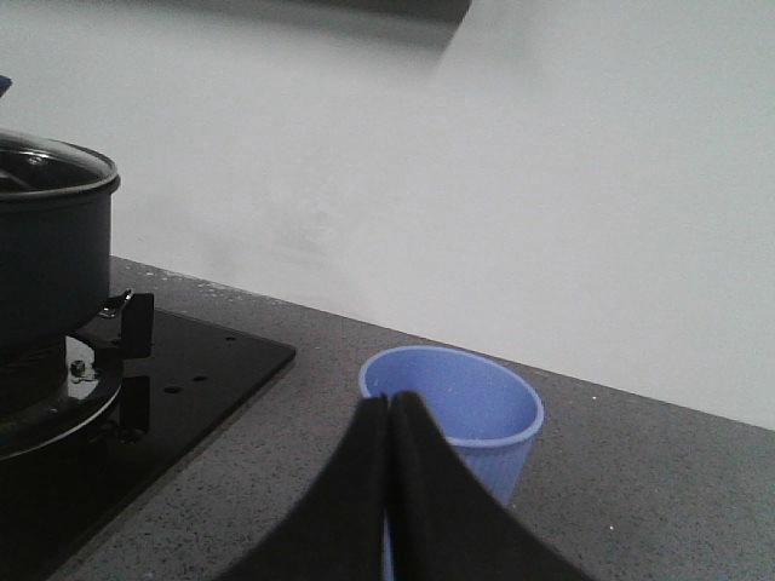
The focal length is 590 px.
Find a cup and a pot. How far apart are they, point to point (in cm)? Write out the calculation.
Cup: pixel (454, 406), depth ≈ 29.4 cm
Pot: pixel (49, 254), depth ≈ 31.4 cm
Offset across the image ≈ 22.4 cm
Depth offset = 31.4 − 29.4 = 2.0 cm
Straight-line distance = √(offset across the image² + depth offset²) = √(22.4² + 2.0²) = 22.5 cm
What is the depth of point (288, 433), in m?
0.389
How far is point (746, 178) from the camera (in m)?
0.449
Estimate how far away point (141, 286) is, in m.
0.575
